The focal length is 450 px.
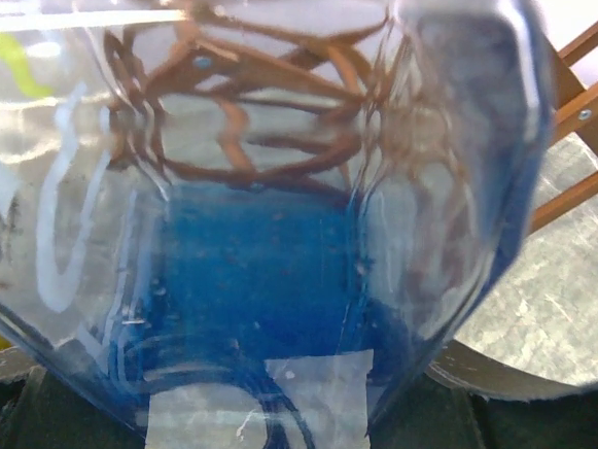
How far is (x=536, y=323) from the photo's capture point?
0.370 metres

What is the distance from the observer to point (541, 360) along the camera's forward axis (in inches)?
13.78

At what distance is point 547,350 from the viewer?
0.355 metres

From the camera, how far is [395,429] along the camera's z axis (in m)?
0.097

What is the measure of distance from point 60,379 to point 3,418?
0.62 inches

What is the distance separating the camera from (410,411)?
88 millimetres

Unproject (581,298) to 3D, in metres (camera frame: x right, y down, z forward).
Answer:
(0.240, 0.063, 0.383)

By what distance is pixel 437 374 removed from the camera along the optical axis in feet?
0.247

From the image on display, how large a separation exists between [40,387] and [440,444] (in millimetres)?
64

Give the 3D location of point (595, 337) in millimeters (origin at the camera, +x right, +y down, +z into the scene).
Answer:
(238, 91, 361)

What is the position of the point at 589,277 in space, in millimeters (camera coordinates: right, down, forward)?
(254, 47, 395)

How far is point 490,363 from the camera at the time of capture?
8.2cm

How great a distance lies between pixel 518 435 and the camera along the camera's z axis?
0.169ft

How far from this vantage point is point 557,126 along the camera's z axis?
0.300m
